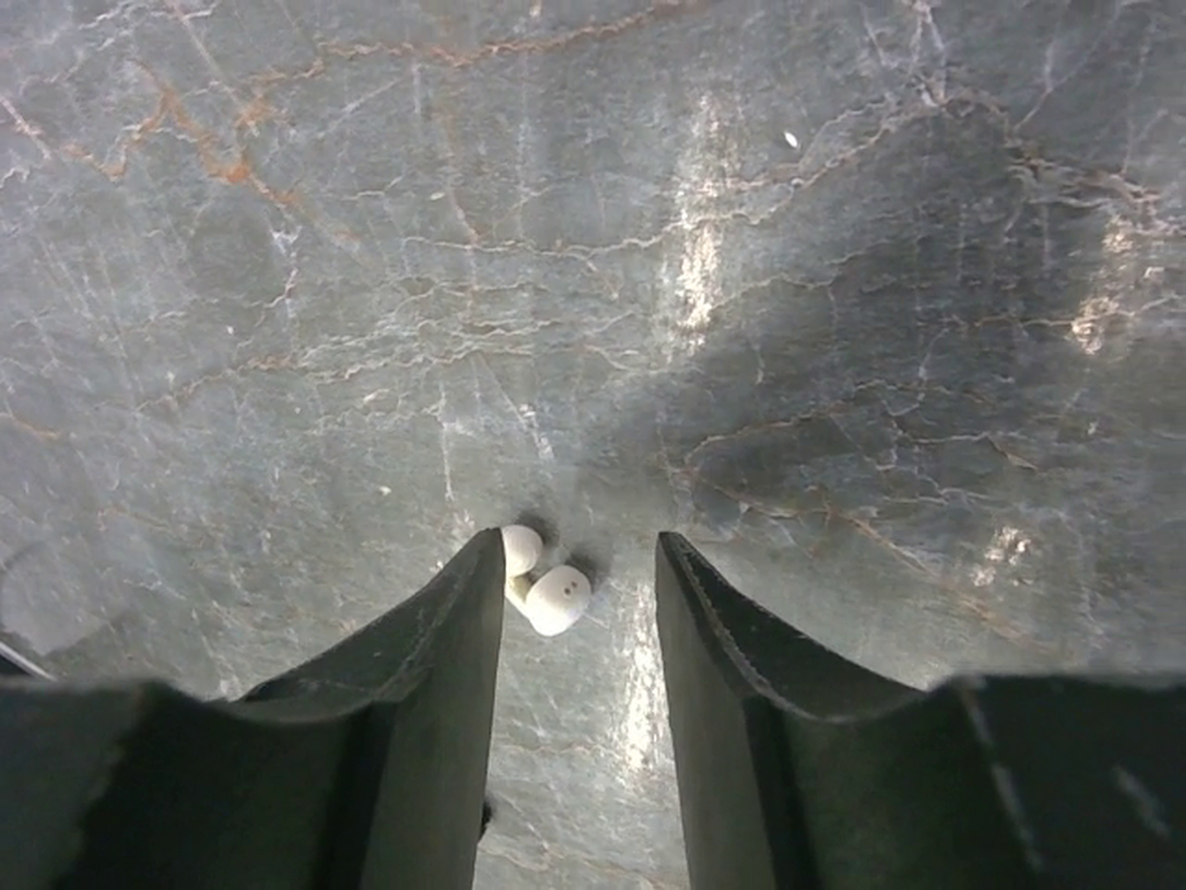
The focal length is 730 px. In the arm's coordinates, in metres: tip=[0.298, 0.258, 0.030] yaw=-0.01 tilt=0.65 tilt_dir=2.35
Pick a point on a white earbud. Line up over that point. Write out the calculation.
White earbud: at (558, 597)
Spot straight below the gripper: (616, 511)
Gap right in the picture ≈ -0.012 m
Gap up in the picture ≈ -0.022 m
Picture right, in the arm's axes = (cos(yaw), sin(yaw)) = (cos(-0.01), sin(-0.01)) = (1.000, -0.010)
Picture up, in the arm's axes = (-sin(yaw), cos(yaw)) = (0.010, 1.000)
Move = gap right × picture right + gap up × picture up = -0.012 × (1.000, -0.010) + (-0.022) × (0.010, 1.000) = (-0.012, -0.022) m
Goal = tip + move = (0.298, 0.258) + (-0.012, -0.022) = (0.286, 0.236) m
Distance to move = √((-0.012)² + (-0.022)²) = 0.025 m
Lined up before moving (within 0.02 m)? 0.025 ≥ 0.02, so no
